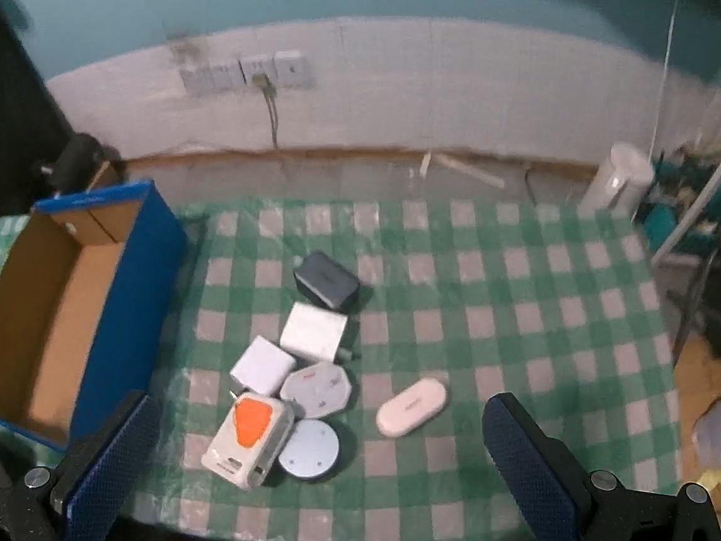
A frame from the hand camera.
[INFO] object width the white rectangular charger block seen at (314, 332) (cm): 5.8
